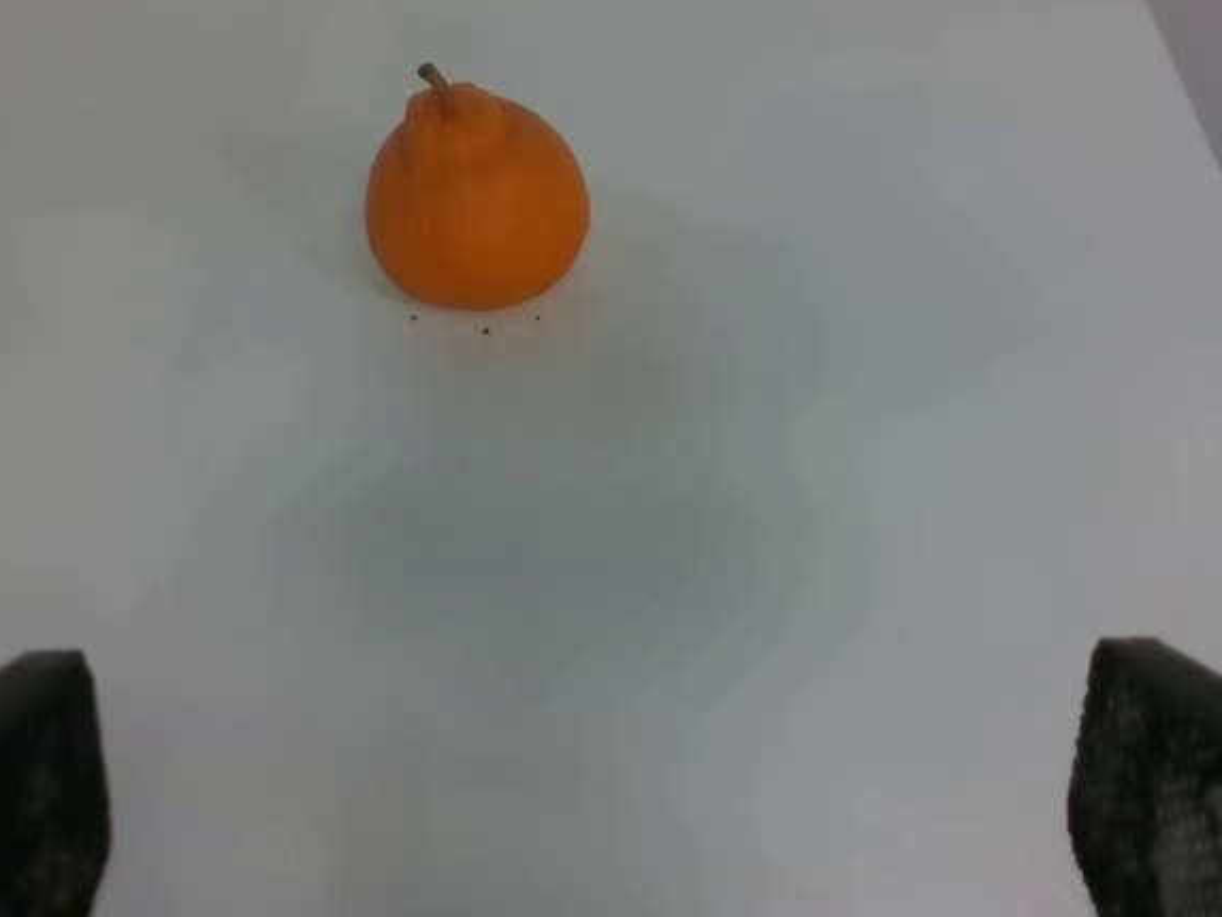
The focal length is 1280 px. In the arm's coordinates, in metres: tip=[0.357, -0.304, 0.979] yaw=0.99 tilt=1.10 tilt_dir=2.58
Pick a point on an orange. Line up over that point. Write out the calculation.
Orange: at (474, 205)
Where the gripper would land: below the picture
Gap right in the picture ≈ -0.031 m
Gap up in the picture ≈ 0.291 m
Picture right, in the arm's axes = (cos(yaw), sin(yaw)) = (cos(0.99), sin(0.99)) = (0.549, 0.836)
Picture up, in the arm's axes = (-sin(yaw), cos(yaw)) = (-0.836, 0.549)
Move = gap right * picture right + gap up * picture up = -0.031 * (0.549, 0.836) + 0.291 * (-0.836, 0.549) = (-0.260, 0.134) m
Target = tip + move = (0.357, -0.304) + (-0.260, 0.134) = (0.097, -0.170) m
Length of the move = sqrt((-0.260)^2 + 0.134^2) = 0.292 m
Lined up before the move (within 0.02 m)? 0.292 >= 0.02, so no
